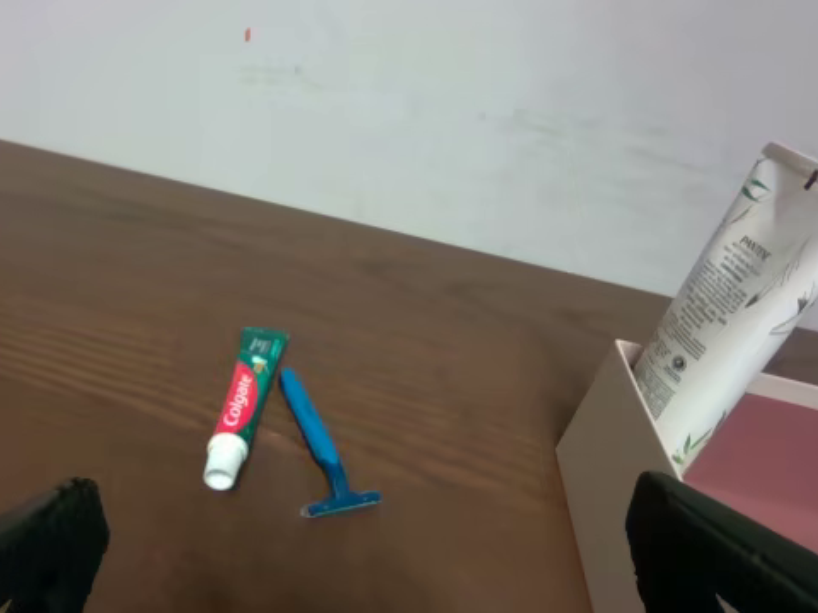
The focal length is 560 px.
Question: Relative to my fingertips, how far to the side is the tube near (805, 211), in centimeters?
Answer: Roughly 18.5 cm to the right.

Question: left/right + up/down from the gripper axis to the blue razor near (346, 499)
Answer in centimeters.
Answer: The gripper should go 0.4 cm to the left and 14.8 cm down.

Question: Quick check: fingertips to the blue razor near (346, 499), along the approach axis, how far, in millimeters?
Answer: The blue razor near (346, 499) is 148 mm ahead.

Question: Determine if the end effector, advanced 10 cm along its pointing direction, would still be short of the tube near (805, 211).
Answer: yep

